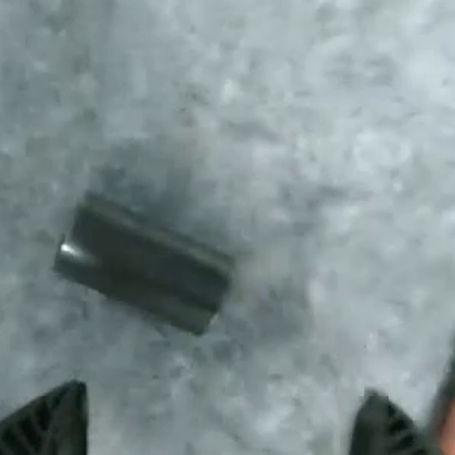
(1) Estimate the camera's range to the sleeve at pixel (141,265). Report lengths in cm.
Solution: It's about 13.7 cm away.
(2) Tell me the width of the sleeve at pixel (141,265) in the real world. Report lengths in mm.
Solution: About 17 mm.
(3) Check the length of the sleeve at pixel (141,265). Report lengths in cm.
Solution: Somewhere around 3.5 cm.
